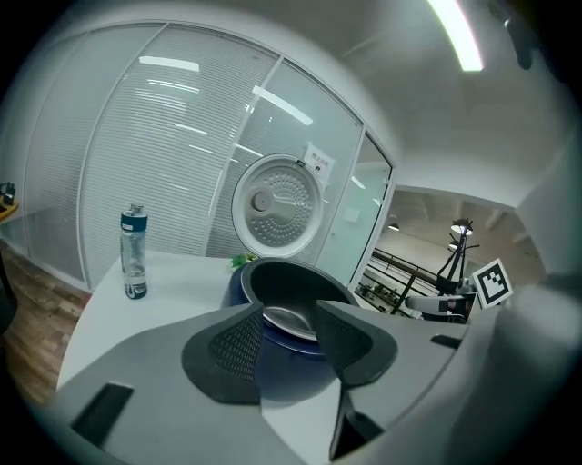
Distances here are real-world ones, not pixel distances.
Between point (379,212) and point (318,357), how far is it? 221.9 cm
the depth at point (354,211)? 168.4 cm
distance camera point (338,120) 107.8 cm
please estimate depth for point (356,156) 127.7 cm
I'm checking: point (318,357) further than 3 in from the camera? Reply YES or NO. YES
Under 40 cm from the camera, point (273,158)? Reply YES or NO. YES
